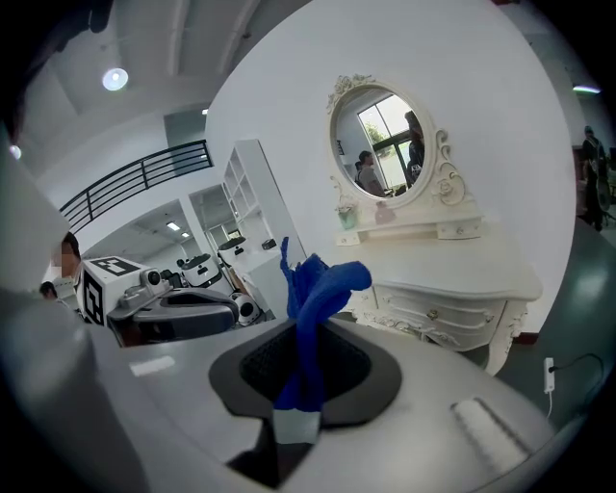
i need the depth for the point at (306, 220)
=> The point at (306, 220) sits about 126.0 centimeters away.
i need the depth for the point at (225, 212)
=> The point at (225, 212) sits about 323.9 centimeters away.
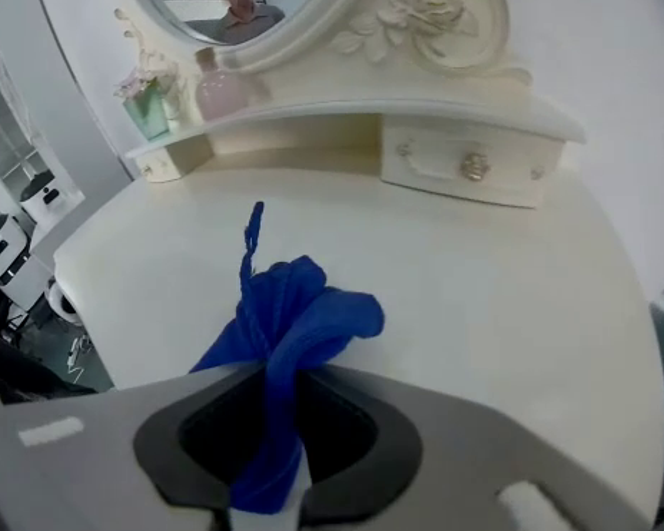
i need the depth for the point at (294, 375)
=> The point at (294, 375) sits about 9.6 centimeters away.
i need the depth for the point at (321, 191)
=> The point at (321, 191) sits about 23.8 centimeters away.
